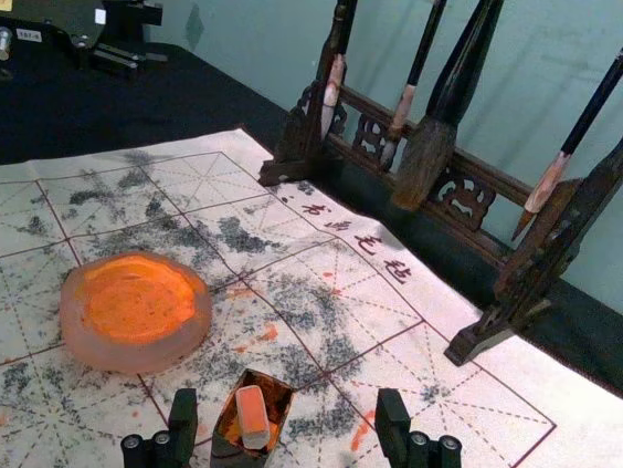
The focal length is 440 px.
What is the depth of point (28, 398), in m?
0.23
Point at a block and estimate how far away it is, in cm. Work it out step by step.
Pixel: (252, 416)
Edge pixels: (237, 420), (267, 415)
Apparent size = √((267 - 237)² + (420 - 415)²) = 30 px
Physical size ≈ 1.1 cm
Distance from the camera = focal length · physical size / apparent size = 440 · 1.1 / 30 = 16.1 cm
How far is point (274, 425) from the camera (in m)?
0.20
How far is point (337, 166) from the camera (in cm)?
48.3
